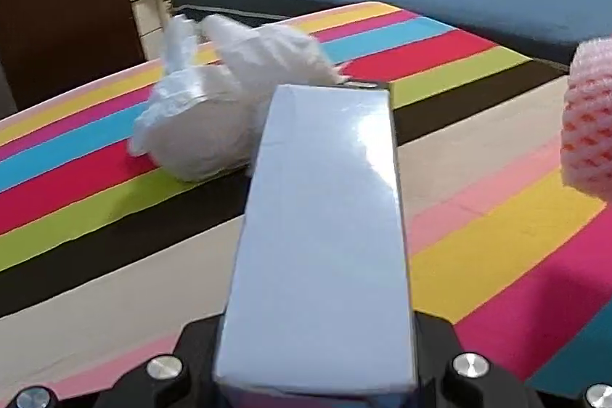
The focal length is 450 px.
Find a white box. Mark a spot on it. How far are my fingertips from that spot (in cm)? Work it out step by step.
Where the fingertips would meet: at (320, 289), depth ≈ 13.1 cm
White box: at (313, 359), depth ≈ 7.1 cm
Ahead = object depth - fingertip depth = 7.1 - 13.1 = -6.0 cm
Right of the fingertips ≈ -0.1 cm
Down from the fingertips ≈ -0.3 cm
Total distance = √(ahead² + right² + down²) = √((-6.0)² + (-0.1)² + (-0.3)²) = 6.0 cm
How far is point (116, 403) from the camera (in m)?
0.066
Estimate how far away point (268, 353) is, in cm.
7.2
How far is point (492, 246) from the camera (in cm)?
22.4
